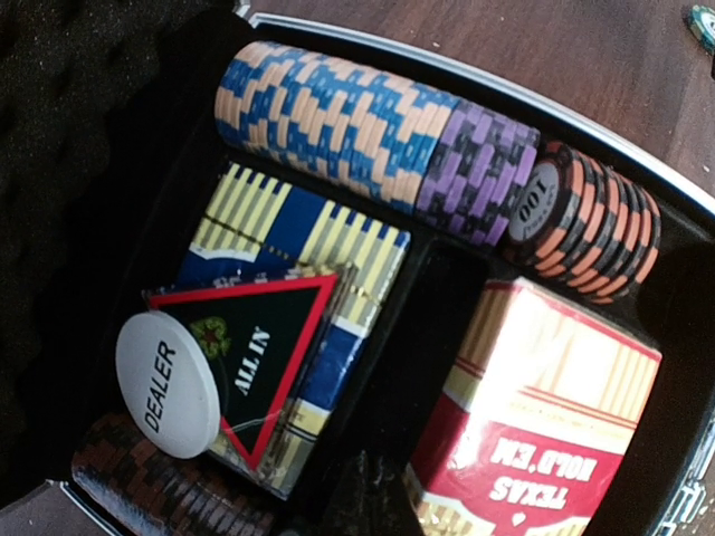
How far back from the lens is the spot at x=232, y=210, in millimetres? 112 millimetres
How far back from the lens is the spot at x=680, y=364, in millimetres? 93 millimetres
How far back from the lens is the spot at x=334, y=354, in millimetres? 104 millimetres
How far back from the lens is the spot at x=251, y=207, in millimetres? 112 millimetres
How far back from the lens is the spot at x=53, y=175, in millimetres? 82 millimetres
How far back from the lens is the spot at x=618, y=124, in millimetres? 128 millimetres
Find the depth of the spot at x=464, y=485. I need it in millimetres. 91 millimetres
